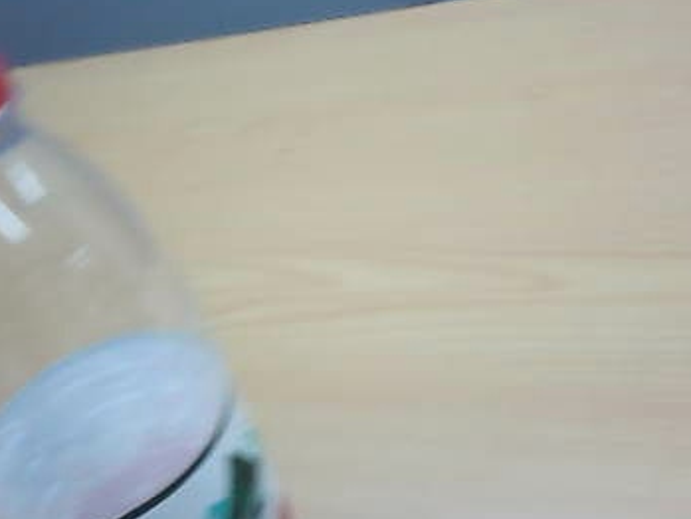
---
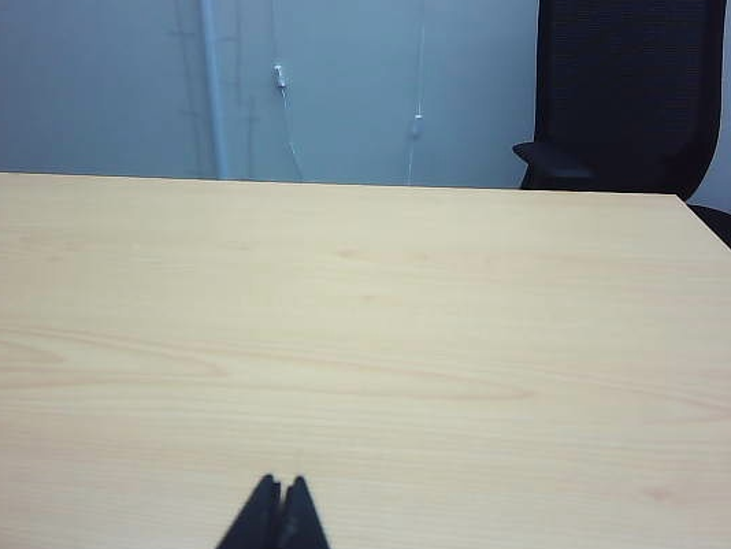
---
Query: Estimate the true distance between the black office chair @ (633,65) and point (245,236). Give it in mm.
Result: 1189 millimetres.
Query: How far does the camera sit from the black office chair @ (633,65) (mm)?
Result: 1430 millimetres.
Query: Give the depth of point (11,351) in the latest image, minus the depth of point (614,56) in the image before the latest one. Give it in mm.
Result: -168 millimetres.
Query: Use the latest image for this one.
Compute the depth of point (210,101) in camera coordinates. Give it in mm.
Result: 1863 millimetres.
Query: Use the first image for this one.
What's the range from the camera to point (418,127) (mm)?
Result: 577 millimetres.
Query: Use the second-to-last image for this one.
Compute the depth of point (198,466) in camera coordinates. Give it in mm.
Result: 194 millimetres.
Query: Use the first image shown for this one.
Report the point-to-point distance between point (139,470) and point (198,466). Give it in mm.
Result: 13 millimetres.
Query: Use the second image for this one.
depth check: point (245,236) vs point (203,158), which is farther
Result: Point (203,158).
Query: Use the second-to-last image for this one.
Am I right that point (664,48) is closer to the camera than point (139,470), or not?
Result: No.
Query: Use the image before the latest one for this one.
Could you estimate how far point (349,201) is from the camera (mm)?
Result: 524 millimetres.
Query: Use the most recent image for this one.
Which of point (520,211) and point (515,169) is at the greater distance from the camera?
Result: Point (515,169).
